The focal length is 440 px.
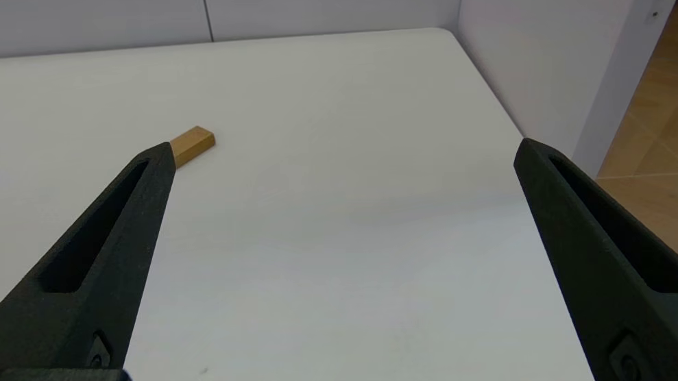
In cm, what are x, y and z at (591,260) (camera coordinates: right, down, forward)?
(5.1, 1.4, 9.4)

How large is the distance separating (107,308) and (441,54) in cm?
61.2

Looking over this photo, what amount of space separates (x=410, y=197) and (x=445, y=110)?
15.7 cm

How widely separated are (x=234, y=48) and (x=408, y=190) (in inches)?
15.63

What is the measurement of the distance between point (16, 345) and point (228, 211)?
1.096ft

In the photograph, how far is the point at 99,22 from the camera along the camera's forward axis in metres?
0.618

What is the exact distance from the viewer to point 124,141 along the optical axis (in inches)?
18.89

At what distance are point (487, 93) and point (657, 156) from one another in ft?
4.252

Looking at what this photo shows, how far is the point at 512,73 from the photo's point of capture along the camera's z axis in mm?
503

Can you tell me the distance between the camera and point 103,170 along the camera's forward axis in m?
0.442

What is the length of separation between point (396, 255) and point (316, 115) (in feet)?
0.726

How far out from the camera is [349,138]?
0.475 m

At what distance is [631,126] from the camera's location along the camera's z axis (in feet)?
5.382

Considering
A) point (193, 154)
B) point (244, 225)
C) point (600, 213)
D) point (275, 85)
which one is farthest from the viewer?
point (275, 85)

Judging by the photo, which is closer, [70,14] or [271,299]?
[271,299]

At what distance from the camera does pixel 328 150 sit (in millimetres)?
458

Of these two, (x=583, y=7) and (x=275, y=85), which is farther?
(x=275, y=85)

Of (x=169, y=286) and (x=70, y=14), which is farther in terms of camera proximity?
(x=70, y=14)

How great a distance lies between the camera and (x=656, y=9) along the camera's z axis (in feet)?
1.036

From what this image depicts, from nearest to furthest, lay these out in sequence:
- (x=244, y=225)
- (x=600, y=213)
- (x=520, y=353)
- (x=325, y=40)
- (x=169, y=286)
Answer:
1. (x=600, y=213)
2. (x=520, y=353)
3. (x=169, y=286)
4. (x=244, y=225)
5. (x=325, y=40)

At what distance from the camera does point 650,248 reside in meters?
0.091

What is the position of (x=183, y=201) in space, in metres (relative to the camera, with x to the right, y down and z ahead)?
(-0.146, 0.010, 0.404)

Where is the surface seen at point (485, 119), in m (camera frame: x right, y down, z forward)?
(0.159, -0.078, 0.495)
